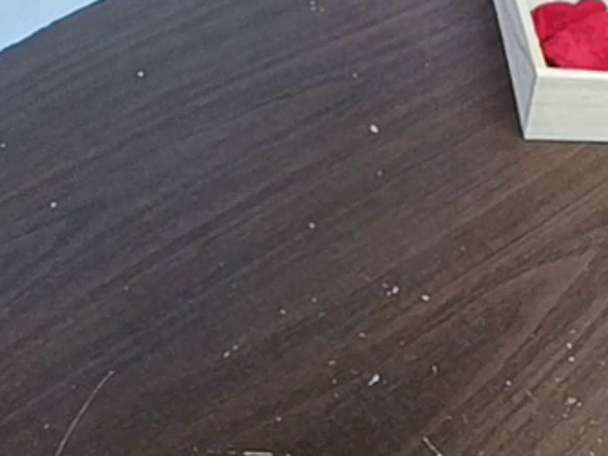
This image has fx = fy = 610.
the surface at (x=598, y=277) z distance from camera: 11.0 in
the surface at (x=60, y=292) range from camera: 12.3 in
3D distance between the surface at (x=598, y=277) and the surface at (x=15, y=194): 13.6 in
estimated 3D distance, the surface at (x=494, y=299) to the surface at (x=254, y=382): 4.7 in
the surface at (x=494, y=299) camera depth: 11.1 in
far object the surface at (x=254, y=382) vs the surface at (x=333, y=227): The surface at (x=333, y=227)
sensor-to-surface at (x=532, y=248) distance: 11.6 in
